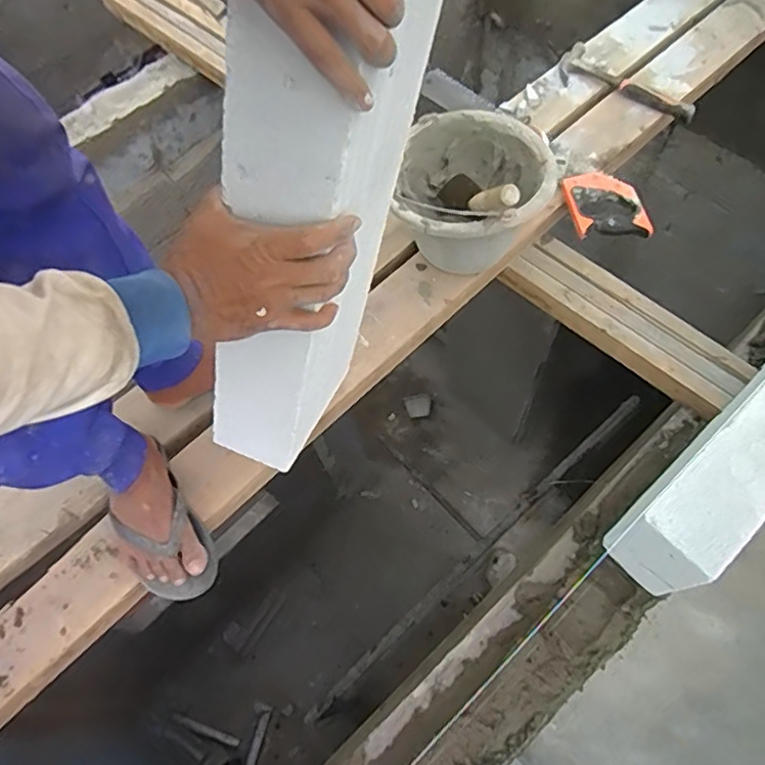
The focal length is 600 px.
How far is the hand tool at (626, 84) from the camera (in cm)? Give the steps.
Opposite edges: (566, 54), (693, 118)
Physical size across the line of sight: about 27.8 cm
Size in pixels = sqrt((693 - 566)^2 + (118 - 54)^2) = 142 px
Distance = focal length * physical size / size in pixels = 600 * 27.8 / 142 = 117.5 cm
